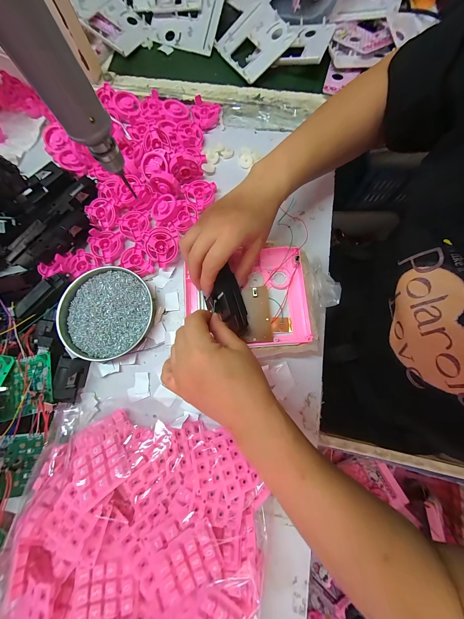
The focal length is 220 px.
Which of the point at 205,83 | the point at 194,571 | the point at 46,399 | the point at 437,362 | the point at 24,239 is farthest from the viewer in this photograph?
the point at 205,83

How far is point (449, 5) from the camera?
412 millimetres

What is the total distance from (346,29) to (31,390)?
2.618 ft

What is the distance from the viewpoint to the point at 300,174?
261 mm

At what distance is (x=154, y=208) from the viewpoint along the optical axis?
36.9cm

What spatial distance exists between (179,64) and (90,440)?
0.686 metres

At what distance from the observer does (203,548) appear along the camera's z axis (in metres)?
0.215

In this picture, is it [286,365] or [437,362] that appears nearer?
[437,362]

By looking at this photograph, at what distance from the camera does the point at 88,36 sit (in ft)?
1.424

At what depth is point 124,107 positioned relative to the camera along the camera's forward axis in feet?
1.320

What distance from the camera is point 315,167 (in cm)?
26.8

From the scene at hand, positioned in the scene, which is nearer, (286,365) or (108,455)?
(108,455)

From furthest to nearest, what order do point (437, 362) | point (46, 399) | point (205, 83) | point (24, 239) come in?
point (205, 83)
point (24, 239)
point (46, 399)
point (437, 362)

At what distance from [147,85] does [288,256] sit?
445 millimetres

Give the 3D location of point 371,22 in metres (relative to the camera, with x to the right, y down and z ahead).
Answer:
(0.271, -0.555, 0.424)

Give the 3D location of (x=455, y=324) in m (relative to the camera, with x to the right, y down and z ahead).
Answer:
(0.166, 0.011, 0.163)

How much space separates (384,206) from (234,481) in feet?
3.508

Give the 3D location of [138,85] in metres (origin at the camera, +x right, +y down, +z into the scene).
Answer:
(-0.179, -0.430, 0.421)

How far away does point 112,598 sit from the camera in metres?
0.211

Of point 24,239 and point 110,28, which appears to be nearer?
point 24,239

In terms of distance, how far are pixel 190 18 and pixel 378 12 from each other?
36.7cm

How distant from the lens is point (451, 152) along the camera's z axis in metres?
0.192

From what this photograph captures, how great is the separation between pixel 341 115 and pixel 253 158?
0.523 feet
